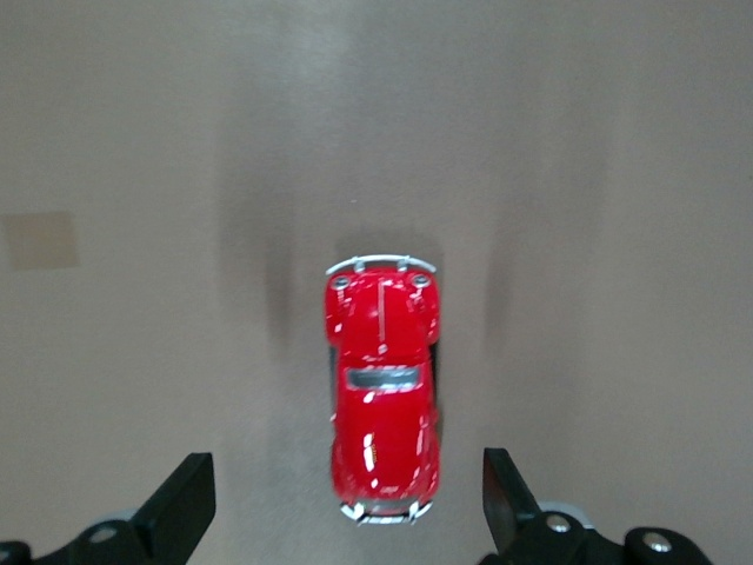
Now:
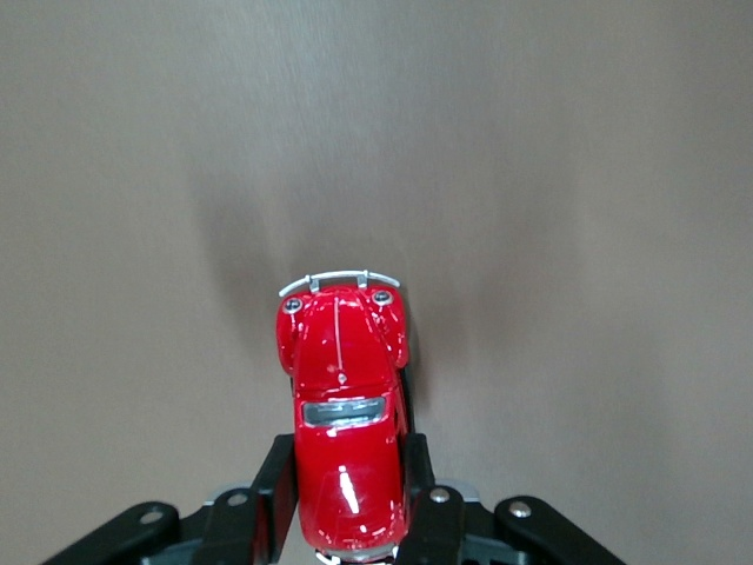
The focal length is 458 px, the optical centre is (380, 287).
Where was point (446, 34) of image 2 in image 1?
[510, 400]
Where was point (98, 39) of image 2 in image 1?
[230, 343]
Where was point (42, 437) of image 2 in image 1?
out of view
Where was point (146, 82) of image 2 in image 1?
[262, 383]
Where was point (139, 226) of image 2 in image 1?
[229, 485]
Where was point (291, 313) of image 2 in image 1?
moved
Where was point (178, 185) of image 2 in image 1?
[270, 462]
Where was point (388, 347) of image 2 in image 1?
moved
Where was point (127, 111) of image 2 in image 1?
[241, 400]
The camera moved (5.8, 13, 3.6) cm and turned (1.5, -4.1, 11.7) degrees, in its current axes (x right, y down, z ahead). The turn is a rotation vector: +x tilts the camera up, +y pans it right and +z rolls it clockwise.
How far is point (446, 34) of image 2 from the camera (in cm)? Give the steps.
Same point in image 1: (510, 400)
Lens distortion: small
With the camera's turn undone = (510, 400) rotated by (-1.5, 4.1, -11.7) degrees = (569, 383)
Shift in y = 383 − 34 = 349 px
Pixels from centre = 383 − 287 = 96 px
Depth = (focal length × move down − pixels from centre × move ahead) ÷ shift = (458 × 13 − 96 × 3.6) ÷ 349 = (5954 − 345.6) ÷ 349 = 5608.4 ÷ 349 = 16.1 cm
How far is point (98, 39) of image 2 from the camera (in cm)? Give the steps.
Same point in image 1: (230, 343)
Lens distortion: small
With the camera's turn undone = (230, 343) rotated by (-1.5, 4.1, -11.7) degrees = (280, 379)
Shift in y = 379 − 39 = 340 px
Pixels from centre = 379 − 287 = 92 px
Depth = (focal length × move down − pixels from centre × move ahead) ÷ shift = (458 × 13 − 92 × 3.6) ÷ 340 = (5954 − 331.2) ÷ 340 = 5622.8 ÷ 340 = 16.5 cm
